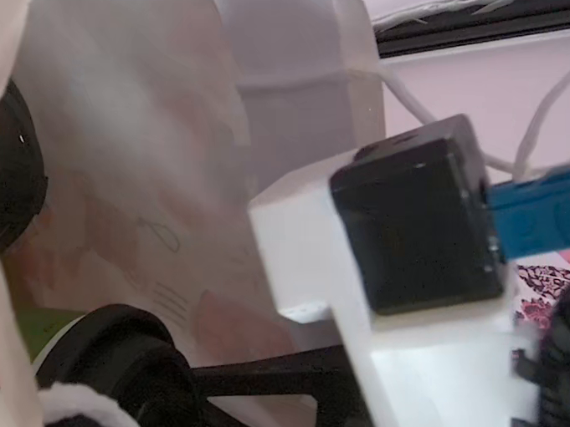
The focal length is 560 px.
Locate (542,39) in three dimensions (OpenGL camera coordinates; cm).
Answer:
(33.5, 22.2, -84.8)

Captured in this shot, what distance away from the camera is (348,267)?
0.123 m

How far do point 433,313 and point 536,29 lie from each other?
821mm

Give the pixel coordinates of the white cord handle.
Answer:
[83, 403]

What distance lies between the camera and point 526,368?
134 mm

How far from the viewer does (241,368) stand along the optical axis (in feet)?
0.685

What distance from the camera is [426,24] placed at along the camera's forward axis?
908 mm

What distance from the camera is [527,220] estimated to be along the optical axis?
4.73 inches

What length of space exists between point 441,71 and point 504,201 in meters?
0.822

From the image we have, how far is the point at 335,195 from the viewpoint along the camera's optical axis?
4.72 inches

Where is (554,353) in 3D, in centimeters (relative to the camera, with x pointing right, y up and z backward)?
(5.3, -2.7, -12.8)

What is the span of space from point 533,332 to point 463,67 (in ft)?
2.653

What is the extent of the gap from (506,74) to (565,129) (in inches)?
4.19

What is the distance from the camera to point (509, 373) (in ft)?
0.444

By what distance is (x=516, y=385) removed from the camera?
0.447 feet
